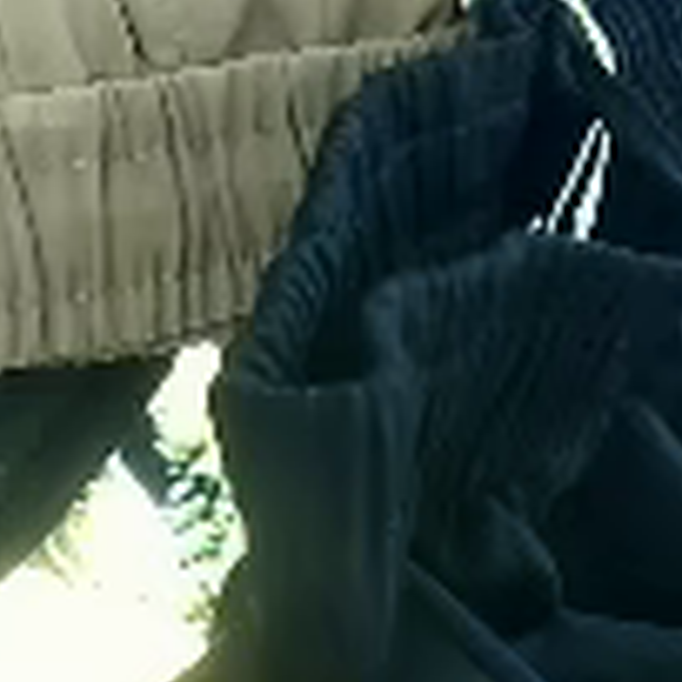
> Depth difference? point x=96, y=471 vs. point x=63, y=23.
approximately 5.7 cm
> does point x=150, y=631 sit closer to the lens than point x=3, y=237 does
no
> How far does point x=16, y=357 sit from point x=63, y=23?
approximately 6.6 cm
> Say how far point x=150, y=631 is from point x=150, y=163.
approximately 11.1 cm
